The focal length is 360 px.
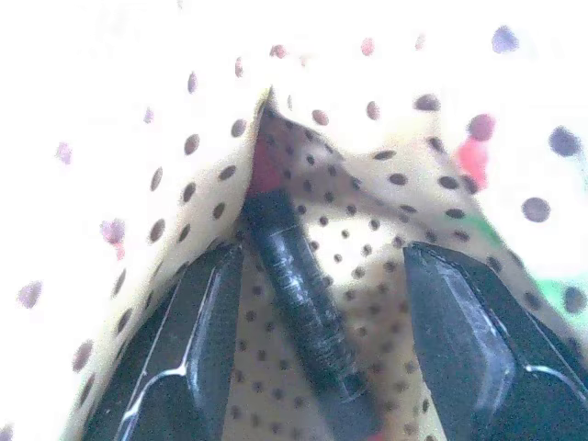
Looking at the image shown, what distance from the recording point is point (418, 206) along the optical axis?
0.094 metres

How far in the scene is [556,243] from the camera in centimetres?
6.2

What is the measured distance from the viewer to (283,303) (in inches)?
4.28

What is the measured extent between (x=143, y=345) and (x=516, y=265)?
0.233 ft

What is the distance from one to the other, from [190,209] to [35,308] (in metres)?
0.033

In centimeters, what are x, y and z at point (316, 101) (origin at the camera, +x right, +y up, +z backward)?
(0.6, 2.6, -8.0)

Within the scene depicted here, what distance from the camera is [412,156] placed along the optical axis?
0.076m

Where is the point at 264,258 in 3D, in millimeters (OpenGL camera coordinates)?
(-7, -12, -109)

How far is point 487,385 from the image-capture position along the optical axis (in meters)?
0.061

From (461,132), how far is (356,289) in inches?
2.57

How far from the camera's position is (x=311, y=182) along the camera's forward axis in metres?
0.109

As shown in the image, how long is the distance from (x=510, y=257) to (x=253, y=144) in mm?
63

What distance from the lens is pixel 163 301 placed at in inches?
2.84

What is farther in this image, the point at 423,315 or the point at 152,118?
the point at 423,315

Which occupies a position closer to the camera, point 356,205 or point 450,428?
point 450,428

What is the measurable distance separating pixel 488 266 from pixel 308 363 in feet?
0.195

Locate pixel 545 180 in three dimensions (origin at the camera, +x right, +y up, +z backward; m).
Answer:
(0.043, 0.006, -0.060)

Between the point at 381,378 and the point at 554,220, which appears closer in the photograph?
the point at 554,220

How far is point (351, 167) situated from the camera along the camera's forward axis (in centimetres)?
9.2

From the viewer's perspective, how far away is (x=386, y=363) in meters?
0.115

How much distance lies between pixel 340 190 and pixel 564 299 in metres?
0.059
